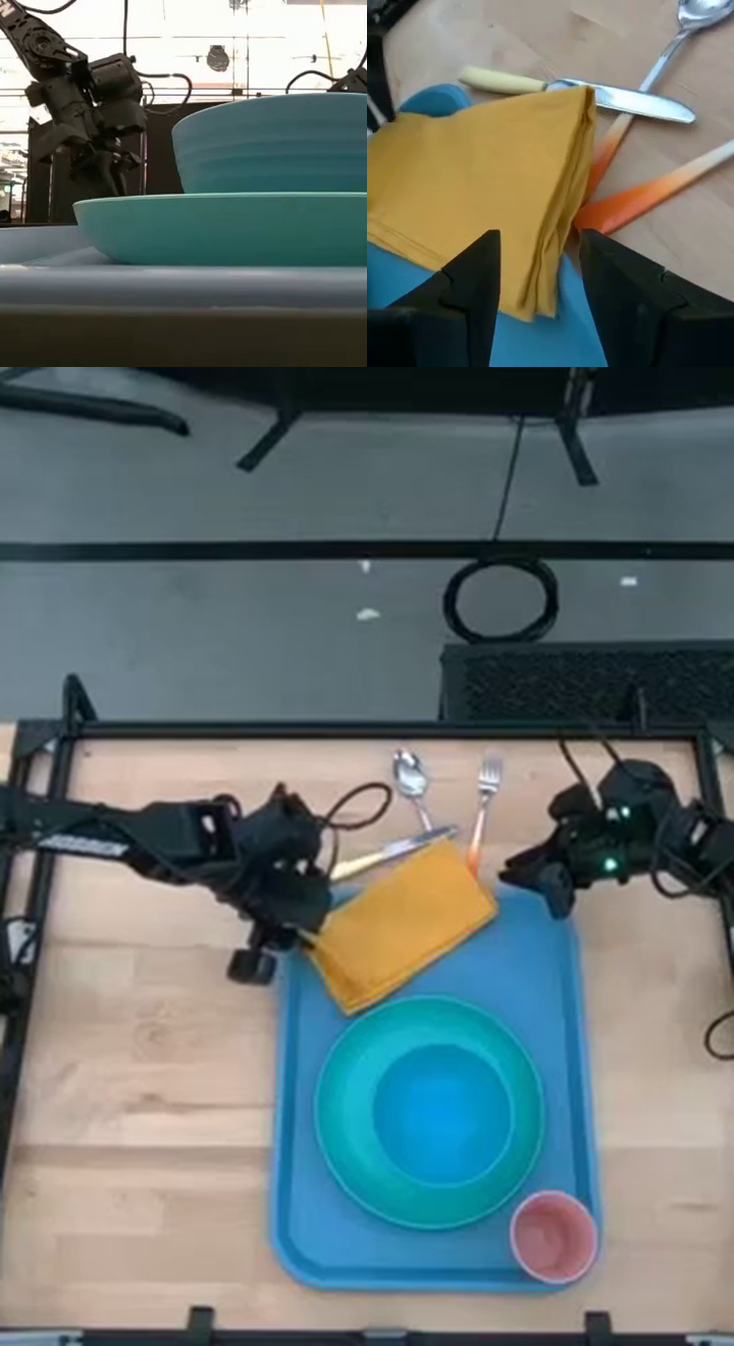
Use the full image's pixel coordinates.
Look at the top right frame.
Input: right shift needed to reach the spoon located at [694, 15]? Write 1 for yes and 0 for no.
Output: 1
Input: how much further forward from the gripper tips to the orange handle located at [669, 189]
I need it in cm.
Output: 5.8
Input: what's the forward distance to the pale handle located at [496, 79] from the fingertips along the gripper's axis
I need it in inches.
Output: 7.8
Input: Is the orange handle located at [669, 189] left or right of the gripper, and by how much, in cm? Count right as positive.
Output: +7.1
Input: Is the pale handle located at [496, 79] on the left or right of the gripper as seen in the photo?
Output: left
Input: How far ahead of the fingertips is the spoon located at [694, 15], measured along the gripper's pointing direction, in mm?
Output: 125
